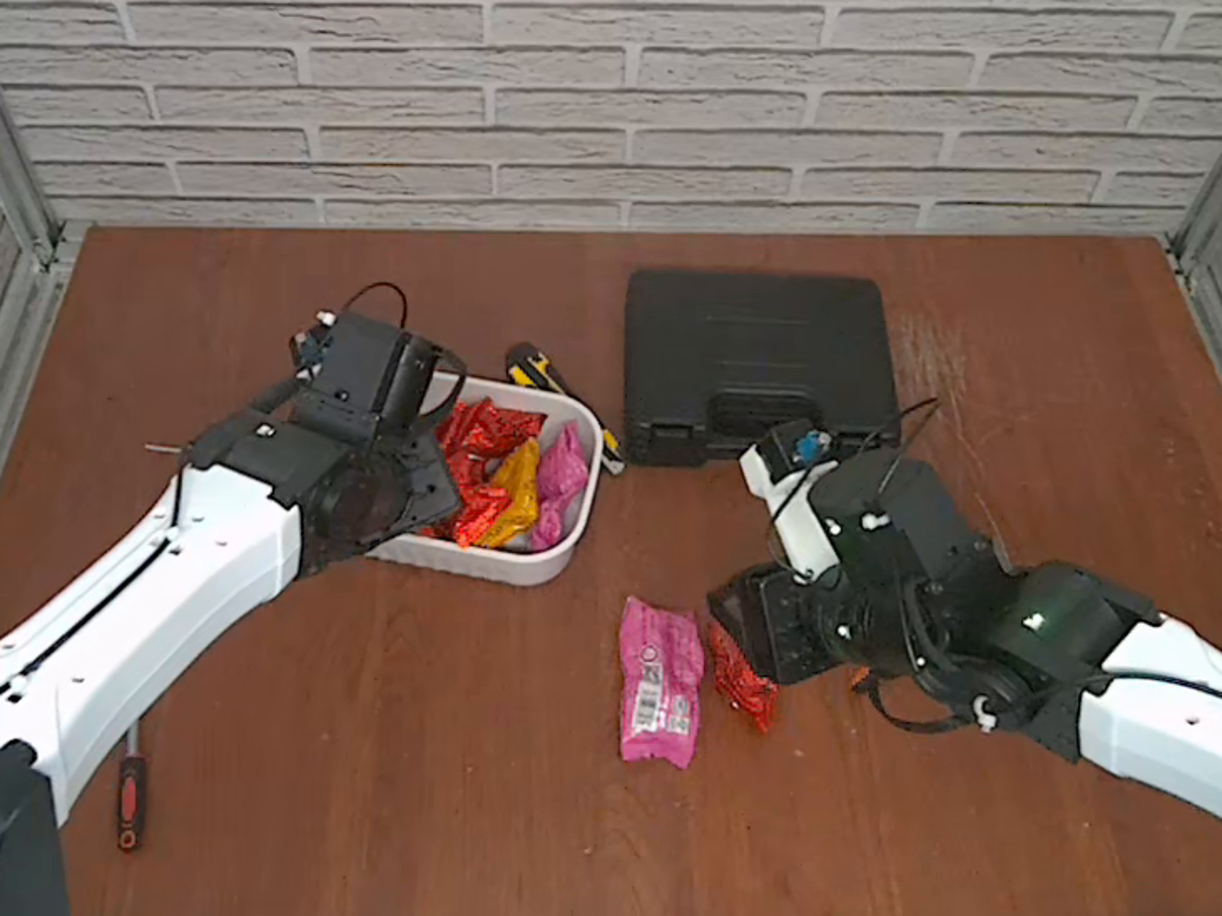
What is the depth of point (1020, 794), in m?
0.880
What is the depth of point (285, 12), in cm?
107.3
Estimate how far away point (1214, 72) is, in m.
1.117
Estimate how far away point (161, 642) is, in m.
0.511
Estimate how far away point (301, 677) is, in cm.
93.3
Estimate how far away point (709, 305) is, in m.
1.132
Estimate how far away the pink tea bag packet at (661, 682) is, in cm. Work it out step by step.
Real size ≈ 11.8 cm
Edge pixels: (661, 600), (661, 763)
Size in pixels = 763 - 600 = 163 px
Focal length ≈ 1210 px
Depth = focal length * real size / size in pixels = 1210 * 11.8 / 163 = 87.6 cm
